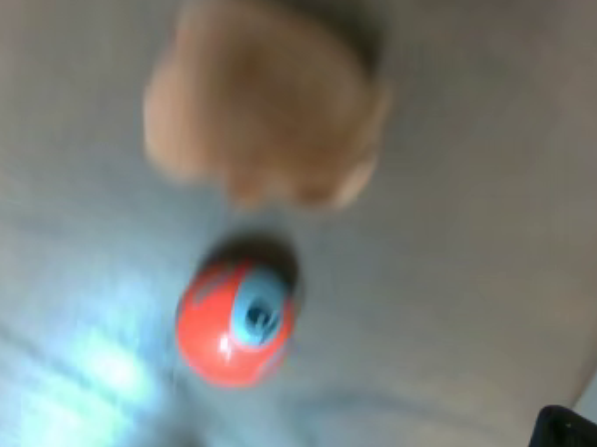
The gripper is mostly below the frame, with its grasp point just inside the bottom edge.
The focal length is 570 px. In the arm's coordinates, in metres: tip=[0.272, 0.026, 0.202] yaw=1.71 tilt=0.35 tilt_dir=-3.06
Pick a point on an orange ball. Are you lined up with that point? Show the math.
Orange ball: pixel (235, 319)
Going straight down, the gripper lands at: (238, 266)
Error right in the picture ≈ -0.001 m
Error up in the picture ≈ -0.021 m
Picture right, in the arm's axes = (cos(yaw), sin(yaw)) = (cos(1.71), sin(1.71)) = (-0.139, 0.990)
Picture up, in the arm's axes = (-sin(yaw), cos(yaw)) = (-0.990, -0.139)
Move = error right · picture right + error up · picture up = -0.001 · (-0.139, 0.990) + (-0.021) · (-0.990, -0.139) = (0.021, 0.002) m
Target = tip + move = (0.272, 0.026) + (0.021, 0.002) = (0.293, 0.028) m
Distance to move = √(0.021² + 0.002²) = 0.021 m
Lined up (within 0.02 m)? 0.021 ≥ 0.02, so no
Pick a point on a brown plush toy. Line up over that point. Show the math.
Brown plush toy: pixel (266, 102)
Going straight down, the gripper lands at: (238, 266)
Error right in the picture ≈ 0.010 m
Error up in the picture ≈ 0.071 m
Picture right, in the arm's axes = (cos(yaw), sin(yaw)) = (cos(1.71), sin(1.71)) = (-0.139, 0.990)
Picture up, in the arm's axes = (-sin(yaw), cos(yaw)) = (-0.990, -0.139)
Move = error right · picture right + error up · picture up = 0.010 · (-0.139, 0.990) + 0.071 · (-0.990, -0.139) = (-0.072, 0.000) m
Target = tip + move = (0.272, 0.026) + (-0.072, 0.000) = (0.200, 0.026) m
Distance to move = √((-0.072)² + 0.000²) = 0.072 m
Lined up already (within 0.02 m)? 0.072 ≥ 0.02, so no
